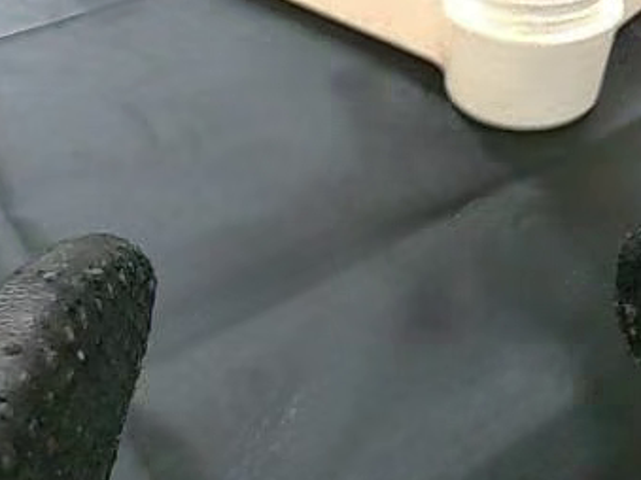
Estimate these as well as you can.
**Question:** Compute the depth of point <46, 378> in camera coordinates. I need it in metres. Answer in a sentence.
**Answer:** The camera is separated from point <46, 378> by 0.070 metres.

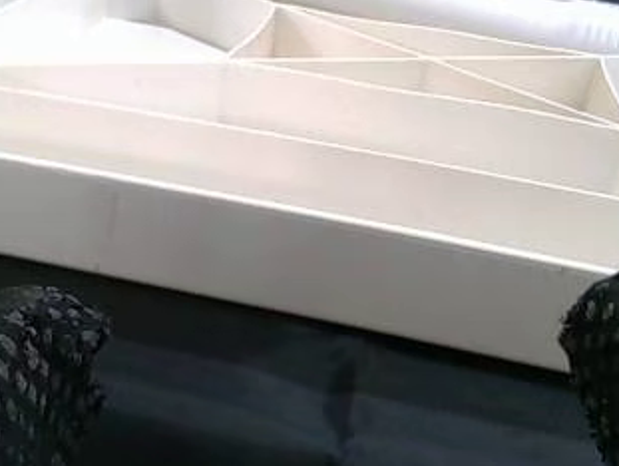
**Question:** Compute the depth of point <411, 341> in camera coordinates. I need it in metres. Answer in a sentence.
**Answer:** The camera is separated from point <411, 341> by 0.241 metres.

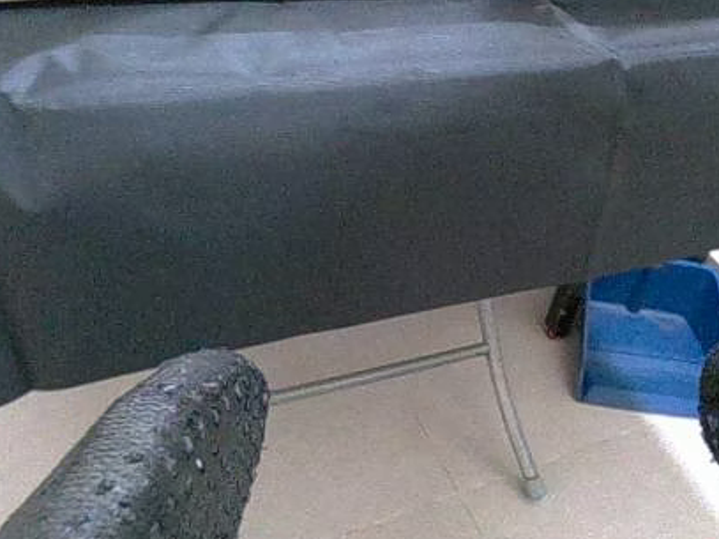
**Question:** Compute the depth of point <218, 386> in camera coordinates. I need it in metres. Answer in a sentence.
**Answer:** The camera is separated from point <218, 386> by 0.085 metres.

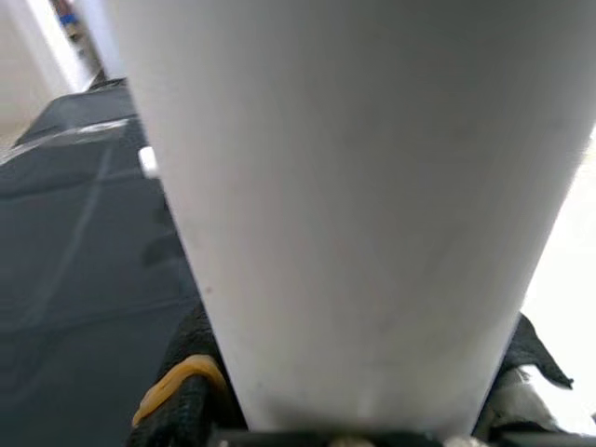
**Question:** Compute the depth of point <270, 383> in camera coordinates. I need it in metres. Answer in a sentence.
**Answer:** The camera is separated from point <270, 383> by 0.060 metres.

